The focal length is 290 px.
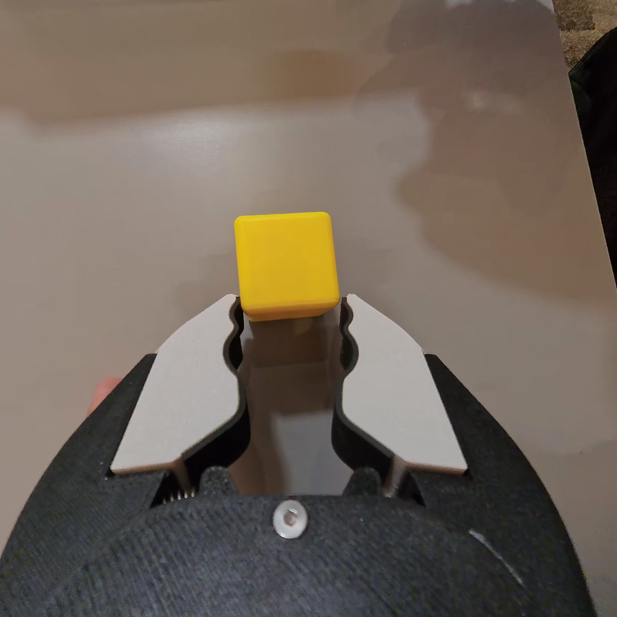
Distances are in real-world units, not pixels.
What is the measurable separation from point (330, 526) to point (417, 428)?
0.032 metres

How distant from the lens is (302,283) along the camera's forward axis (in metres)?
0.121

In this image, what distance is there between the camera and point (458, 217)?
18.4 centimetres

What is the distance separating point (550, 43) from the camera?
8.30 inches

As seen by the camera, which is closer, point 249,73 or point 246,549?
point 246,549

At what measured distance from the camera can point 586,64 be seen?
28.4 centimetres

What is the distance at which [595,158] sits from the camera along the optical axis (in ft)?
0.800

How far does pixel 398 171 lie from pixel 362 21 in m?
0.099

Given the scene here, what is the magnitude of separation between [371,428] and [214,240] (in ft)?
0.430

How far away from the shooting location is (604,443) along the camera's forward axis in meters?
0.176

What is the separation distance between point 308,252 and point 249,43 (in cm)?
14.9

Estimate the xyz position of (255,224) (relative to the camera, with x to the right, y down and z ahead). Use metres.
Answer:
(-0.023, -0.034, 0.122)

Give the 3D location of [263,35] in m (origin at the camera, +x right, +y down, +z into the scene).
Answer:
(-0.028, -0.163, 0.181)

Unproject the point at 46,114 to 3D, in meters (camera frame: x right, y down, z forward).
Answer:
(-0.143, -0.104, 0.155)

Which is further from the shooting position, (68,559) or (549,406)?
(549,406)

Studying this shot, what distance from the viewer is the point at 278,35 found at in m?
0.183

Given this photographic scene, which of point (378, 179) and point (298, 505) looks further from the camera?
point (378, 179)

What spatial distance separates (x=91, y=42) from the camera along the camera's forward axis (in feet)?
0.540

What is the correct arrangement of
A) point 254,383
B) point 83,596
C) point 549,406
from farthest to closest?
point 549,406, point 254,383, point 83,596

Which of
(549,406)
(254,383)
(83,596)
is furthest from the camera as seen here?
(549,406)

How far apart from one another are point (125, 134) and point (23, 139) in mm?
52

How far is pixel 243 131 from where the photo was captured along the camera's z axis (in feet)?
0.561

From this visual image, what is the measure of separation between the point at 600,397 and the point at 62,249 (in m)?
0.316
